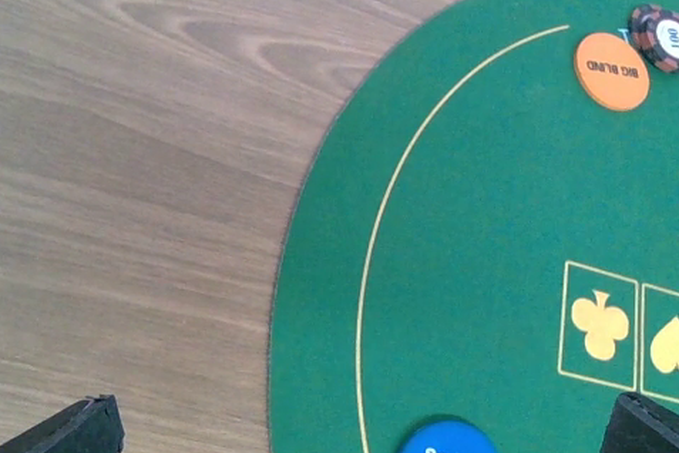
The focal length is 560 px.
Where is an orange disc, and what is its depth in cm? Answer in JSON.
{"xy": [611, 70], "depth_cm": 31.7}
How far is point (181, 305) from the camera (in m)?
0.220
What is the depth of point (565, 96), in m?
0.305
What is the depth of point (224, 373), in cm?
21.8
